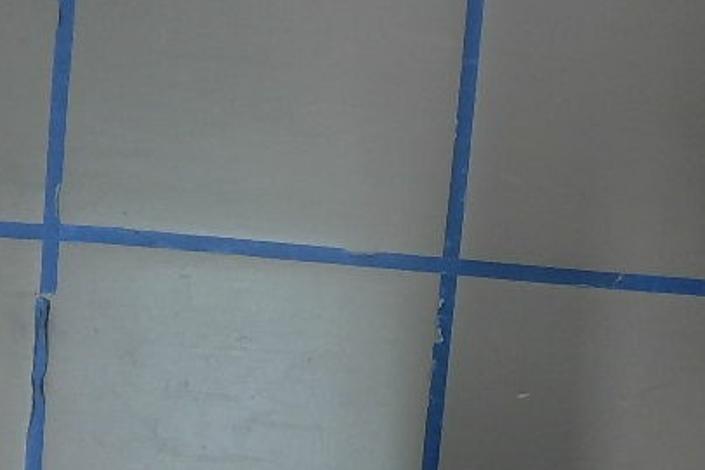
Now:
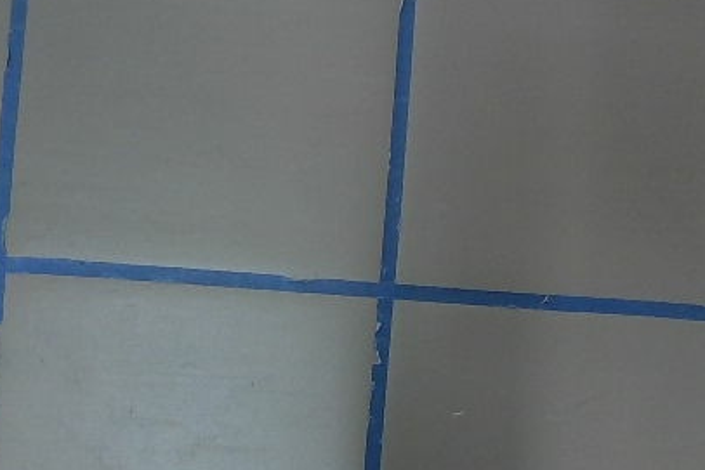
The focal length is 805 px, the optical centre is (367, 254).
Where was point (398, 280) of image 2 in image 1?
[462, 255]
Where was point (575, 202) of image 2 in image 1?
[655, 174]
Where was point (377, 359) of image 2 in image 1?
[439, 338]
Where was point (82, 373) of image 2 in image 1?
[136, 345]
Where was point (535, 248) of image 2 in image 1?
[610, 224]
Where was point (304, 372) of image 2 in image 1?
[363, 348]
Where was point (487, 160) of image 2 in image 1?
[560, 128]
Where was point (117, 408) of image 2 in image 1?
[171, 381]
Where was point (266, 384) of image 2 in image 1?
[323, 360]
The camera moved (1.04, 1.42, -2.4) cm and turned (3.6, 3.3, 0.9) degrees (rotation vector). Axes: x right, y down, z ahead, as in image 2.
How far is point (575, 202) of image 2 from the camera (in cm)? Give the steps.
In image 1: (655, 174)
Lens distortion: small
With the camera's turn undone = (655, 174) rotated by (-3.6, -3.3, -0.9) degrees = (602, 222)
Disparity in x = 602 - 575 = 27 px
Pixels from centre = 602 - 367 = 235 px
Depth = (focal length * move right - pixels from centre * move ahead) / disparity = (805 * 1.04 - 235 * (-2.4)) / 27 = (837.2 - (-564)) / 27 = 1401.2 / 27 = 51.9 cm
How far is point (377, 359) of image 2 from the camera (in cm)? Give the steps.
In image 1: (439, 338)
Lens distortion: small
With the camera's turn undone = (439, 338) rotated by (-3.6, -3.3, -0.9) degrees = (395, 388)
Disparity in y = 388 - 359 = 29 px
Pixels from centre = 388 - 254 = 134 px
Depth = (focal length * move down - pixels from centre * move ahead) / disparity = (805 * 1.42 - 134 * (-2.4)) / 29 = (1143.1 - (-321.6)) / 29 = 1464.7 / 29 = 50.5 cm
